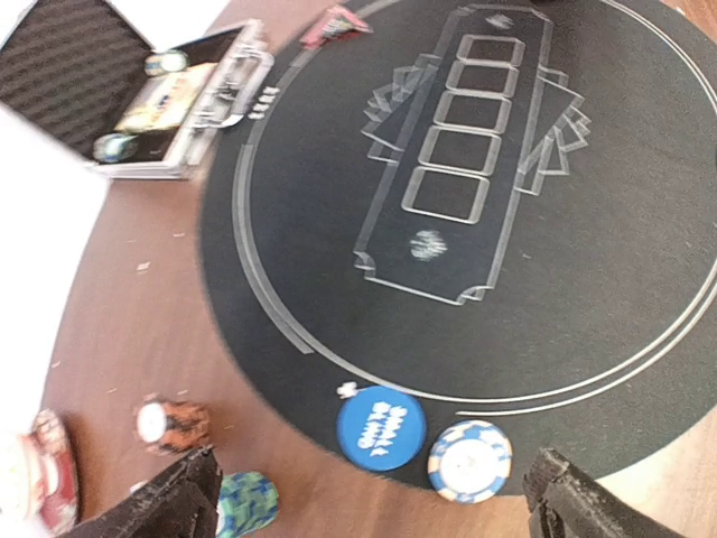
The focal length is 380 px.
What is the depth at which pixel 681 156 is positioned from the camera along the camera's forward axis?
0.585 feet

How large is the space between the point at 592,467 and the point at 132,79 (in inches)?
25.53

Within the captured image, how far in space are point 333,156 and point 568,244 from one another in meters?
0.178

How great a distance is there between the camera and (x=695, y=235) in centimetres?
16.5

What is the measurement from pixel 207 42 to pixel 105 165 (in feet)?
0.674

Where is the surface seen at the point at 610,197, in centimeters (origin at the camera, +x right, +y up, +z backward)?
(14.5, 4.9, -19.1)

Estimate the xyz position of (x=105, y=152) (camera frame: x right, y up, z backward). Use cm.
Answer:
(-33.1, 16.1, -37.9)

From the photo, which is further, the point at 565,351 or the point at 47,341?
the point at 47,341

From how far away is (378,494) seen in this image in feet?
0.633

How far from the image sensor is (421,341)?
21.0 cm

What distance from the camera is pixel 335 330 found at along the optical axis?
0.756 ft

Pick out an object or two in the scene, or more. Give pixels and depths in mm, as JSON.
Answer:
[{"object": "blue button disc", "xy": [381, 426], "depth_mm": 199}, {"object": "blue-and-white striped chip", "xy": [469, 460], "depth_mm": 172}, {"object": "round black mat", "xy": [627, 224], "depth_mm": 183}]

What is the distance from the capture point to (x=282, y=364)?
23.7cm

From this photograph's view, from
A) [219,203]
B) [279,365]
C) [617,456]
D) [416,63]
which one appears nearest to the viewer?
[617,456]

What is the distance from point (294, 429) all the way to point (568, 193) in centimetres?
22.4

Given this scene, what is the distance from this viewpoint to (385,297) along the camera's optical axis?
0.740 ft

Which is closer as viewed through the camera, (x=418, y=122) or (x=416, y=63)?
(x=418, y=122)

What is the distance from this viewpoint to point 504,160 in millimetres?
223
